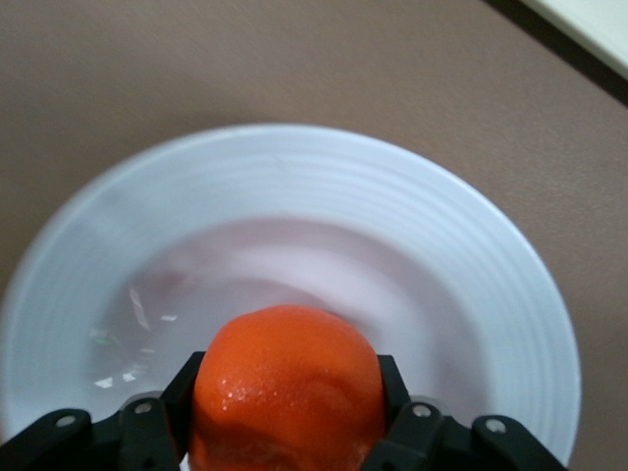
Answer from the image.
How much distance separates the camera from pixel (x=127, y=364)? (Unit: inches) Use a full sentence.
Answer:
Seen from the camera, pixel (x=127, y=364) lies at a depth of 6.6 inches.
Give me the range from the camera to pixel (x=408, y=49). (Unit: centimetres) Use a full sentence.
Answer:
The camera is separated from pixel (x=408, y=49) by 14.5 centimetres.
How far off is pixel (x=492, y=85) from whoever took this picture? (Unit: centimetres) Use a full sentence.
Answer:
The camera is separated from pixel (x=492, y=85) by 14.7 centimetres.
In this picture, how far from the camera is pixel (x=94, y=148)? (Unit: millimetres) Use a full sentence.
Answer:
From the viewpoint of this photo, pixel (x=94, y=148) is 156 millimetres away.
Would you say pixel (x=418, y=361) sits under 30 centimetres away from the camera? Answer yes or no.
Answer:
Yes
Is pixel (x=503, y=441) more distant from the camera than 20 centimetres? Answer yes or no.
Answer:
No
